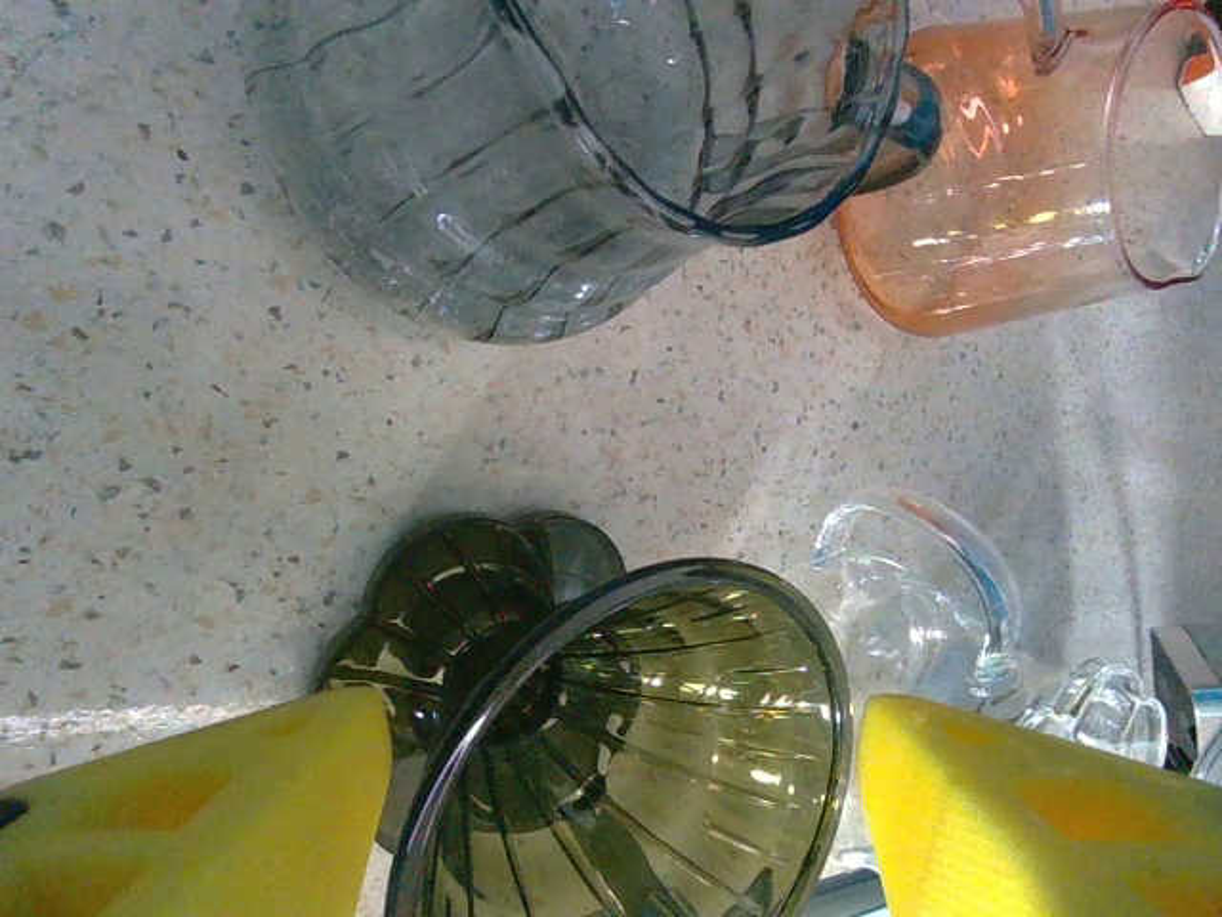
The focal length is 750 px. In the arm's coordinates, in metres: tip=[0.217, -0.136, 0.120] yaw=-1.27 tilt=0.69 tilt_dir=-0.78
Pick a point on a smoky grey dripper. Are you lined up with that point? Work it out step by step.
Smoky grey dripper: pixel (554, 153)
Where the gripper would land, going straight down: (514, 651)
Gap right in the image: about 0.005 m
Gap up in the image: about 0.074 m
Image right, in the arm's axes = (cos(yaw), sin(yaw)) = (cos(-1.27), sin(-1.27)) = (0.296, -0.955)
Image up, in the arm's axes = (-sin(yaw), cos(yaw)) = (0.955, 0.296)
Move = gap right * image right + gap up * image up = 0.005 * (0.296, -0.955) + 0.074 * (0.955, 0.296) = (0.072, 0.017) m
New position = tip + move = (0.217, -0.136) + (0.072, 0.017) = (0.289, -0.119) m
Distance to move = sqrt(0.072^2 + 0.017^2) = 0.074 m
Lined up (within 0.02 m)? 0.074 >= 0.02, so no
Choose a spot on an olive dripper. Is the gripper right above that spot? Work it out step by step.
Olive dripper: pixel (629, 746)
Where the gripper would land, going straight down: (514, 651)
Gap right in the image: about 0.055 m
Gap up in the image: about -0.058 m
Image right, in the arm's axes = (cos(yaw), sin(yaw)) = (cos(-1.27), sin(-1.27)) = (0.296, -0.955)
Image up, in the arm's axes = (-sin(yaw), cos(yaw)) = (0.955, 0.296)
Move = gap right * image right + gap up * image up = 0.055 * (0.296, -0.955) + (-0.058) * (0.955, 0.296) = (-0.039, -0.070) m
New position = tip + move = (0.217, -0.136) + (-0.039, -0.070) = (0.178, -0.206) m
Distance to move = sqrt((-0.039)^2 + (-0.070)^2) = 0.080 m
Lined up (within 0.02 m)? 0.080 >= 0.02, so no
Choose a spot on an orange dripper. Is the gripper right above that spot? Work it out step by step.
Orange dripper: pixel (1012, 191)
Where the gripper would land, going straight down: (514, 651)
Gap right in the image: about 0.168 m
Gap up in the image: about 0.088 m
Image right, in the arm's axes = (cos(yaw), sin(yaw)) = (cos(-1.27), sin(-1.27)) = (0.296, -0.955)
Image up, in the arm's axes = (-sin(yaw), cos(yaw)) = (0.955, 0.296)
Move = gap right * image right + gap up * image up = 0.168 * (0.296, -0.955) + 0.088 * (0.955, 0.296) = (0.134, -0.134) m
New position = tip + move = (0.217, -0.136) + (0.134, -0.134) = (0.351, -0.270) m
Distance to move = sqrt(0.134^2 + (-0.134)^2) = 0.190 m
Lined up (within 0.02 m)? 0.190 >= 0.02, so no
